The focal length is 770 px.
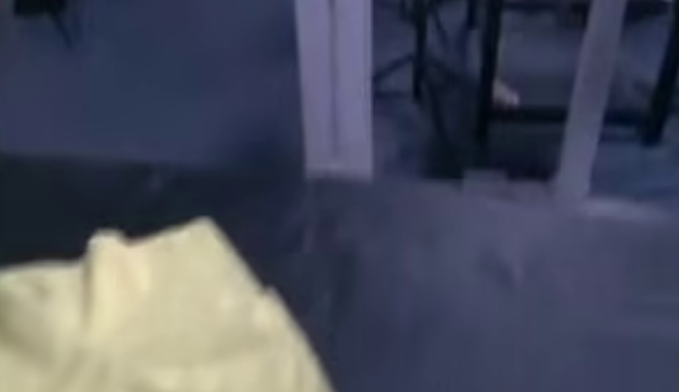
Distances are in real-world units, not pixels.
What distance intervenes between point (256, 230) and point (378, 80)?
2.448m

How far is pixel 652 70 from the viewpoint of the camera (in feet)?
9.907

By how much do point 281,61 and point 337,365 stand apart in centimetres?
286.2

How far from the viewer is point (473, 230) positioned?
22.22 inches

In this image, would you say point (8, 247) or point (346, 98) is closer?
point (8, 247)

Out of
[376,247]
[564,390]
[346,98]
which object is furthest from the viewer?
[346,98]

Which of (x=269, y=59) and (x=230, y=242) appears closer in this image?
(x=230, y=242)

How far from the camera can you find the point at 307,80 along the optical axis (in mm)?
1205

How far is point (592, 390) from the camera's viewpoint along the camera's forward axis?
427 millimetres

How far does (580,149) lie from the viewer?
1.484 m

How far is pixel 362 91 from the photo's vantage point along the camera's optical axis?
1213 millimetres

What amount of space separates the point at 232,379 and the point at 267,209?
0.620ft

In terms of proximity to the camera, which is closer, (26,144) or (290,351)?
(290,351)

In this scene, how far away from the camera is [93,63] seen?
3272mm

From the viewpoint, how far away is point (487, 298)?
1.637ft

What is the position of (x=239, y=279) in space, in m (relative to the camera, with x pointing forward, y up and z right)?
(0.513, -0.057, -0.069)

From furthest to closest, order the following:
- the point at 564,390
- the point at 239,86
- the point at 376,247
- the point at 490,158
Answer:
the point at 239,86
the point at 490,158
the point at 376,247
the point at 564,390

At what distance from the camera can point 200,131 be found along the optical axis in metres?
2.668

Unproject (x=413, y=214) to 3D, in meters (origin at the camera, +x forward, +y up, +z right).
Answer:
(0.584, -0.015, 0.054)

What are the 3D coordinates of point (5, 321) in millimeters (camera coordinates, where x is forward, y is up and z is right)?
(473, -81, -218)

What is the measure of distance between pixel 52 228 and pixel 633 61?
2924mm

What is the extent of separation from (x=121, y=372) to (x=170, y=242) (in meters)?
0.137

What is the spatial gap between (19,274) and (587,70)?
114.4 cm
